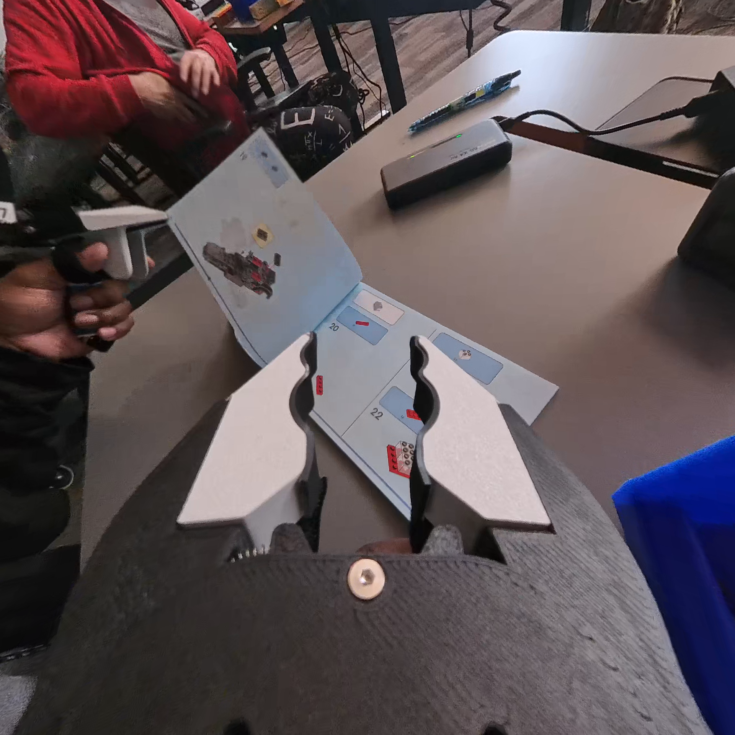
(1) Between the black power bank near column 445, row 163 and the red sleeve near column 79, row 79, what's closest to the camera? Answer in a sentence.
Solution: The black power bank is in front.
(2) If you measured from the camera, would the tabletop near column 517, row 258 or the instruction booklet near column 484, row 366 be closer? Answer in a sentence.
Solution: The instruction booklet is closer to the camera.
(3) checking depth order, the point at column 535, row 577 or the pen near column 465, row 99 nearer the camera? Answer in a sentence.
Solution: The point at column 535, row 577 is nearer the lens.
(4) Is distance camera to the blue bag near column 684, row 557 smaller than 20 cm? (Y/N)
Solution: Y
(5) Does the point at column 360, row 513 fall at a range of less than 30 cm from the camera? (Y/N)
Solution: Y
